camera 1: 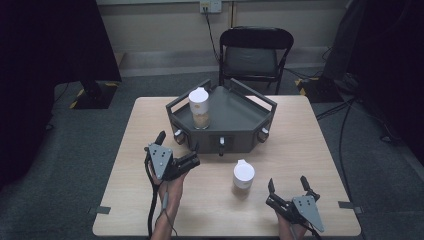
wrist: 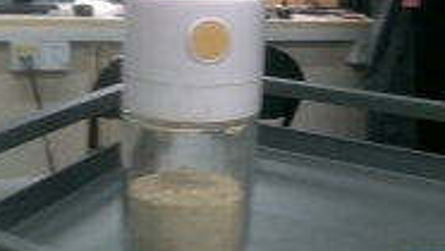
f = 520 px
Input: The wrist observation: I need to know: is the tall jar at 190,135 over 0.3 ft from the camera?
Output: yep
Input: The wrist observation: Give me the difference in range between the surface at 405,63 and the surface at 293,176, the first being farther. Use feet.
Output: approximately 3.8 ft
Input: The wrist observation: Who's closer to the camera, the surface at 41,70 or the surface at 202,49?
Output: the surface at 202,49
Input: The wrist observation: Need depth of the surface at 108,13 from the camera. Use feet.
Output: approximately 5.4 ft
